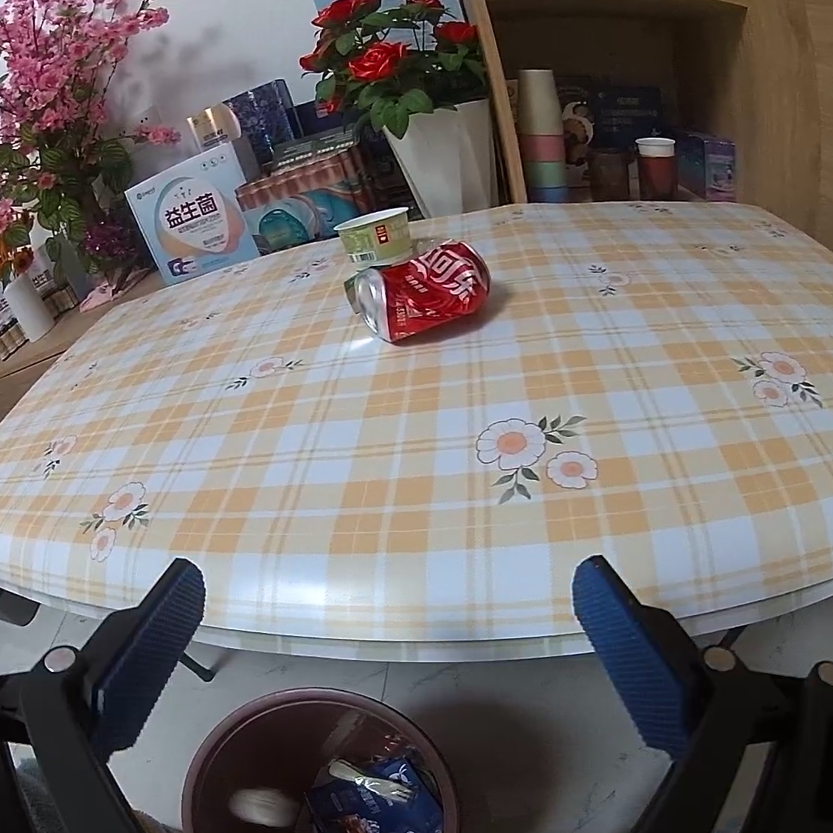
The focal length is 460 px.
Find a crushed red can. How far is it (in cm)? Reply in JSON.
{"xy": [408, 298], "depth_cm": 33.0}
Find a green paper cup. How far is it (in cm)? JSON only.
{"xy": [379, 237], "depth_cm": 45.8}
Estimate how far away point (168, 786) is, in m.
0.528
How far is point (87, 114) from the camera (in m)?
0.733
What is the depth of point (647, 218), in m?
0.482
